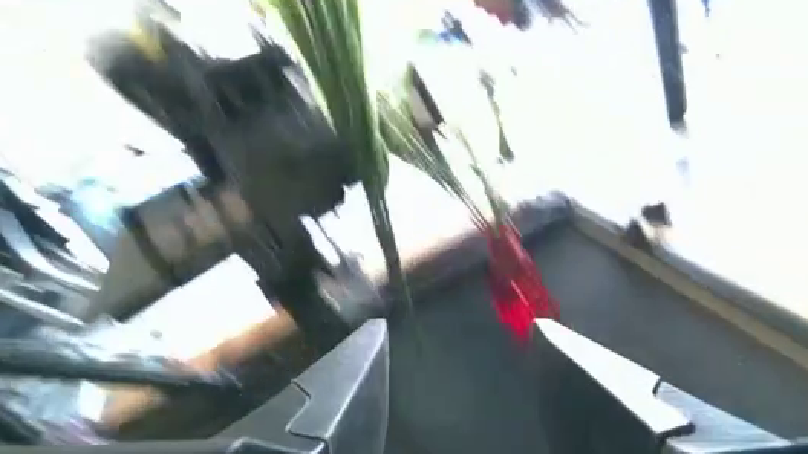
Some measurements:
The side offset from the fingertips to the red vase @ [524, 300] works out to 3.8 in to the right.
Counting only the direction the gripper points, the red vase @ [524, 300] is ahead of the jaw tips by 15.1 in.
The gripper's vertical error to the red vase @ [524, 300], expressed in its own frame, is 6.8 in down.
